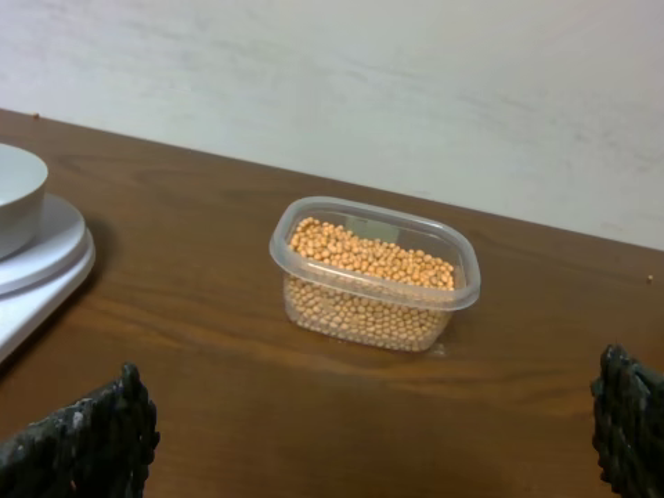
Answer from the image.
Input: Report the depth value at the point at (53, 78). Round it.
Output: About 60 cm
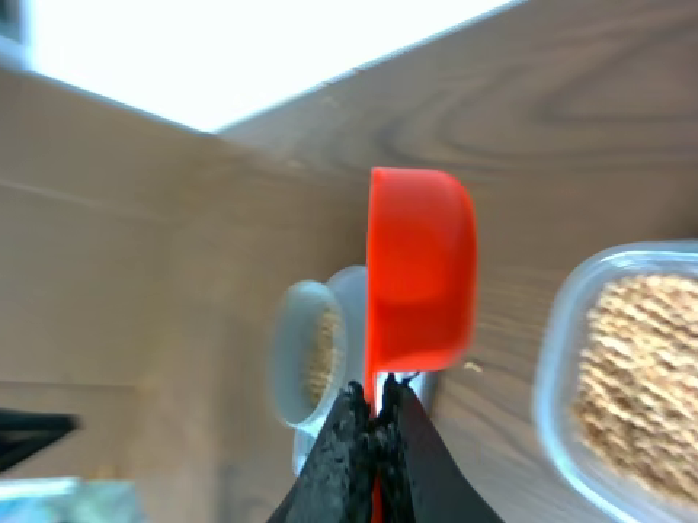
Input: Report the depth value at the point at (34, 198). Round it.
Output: About 95 cm
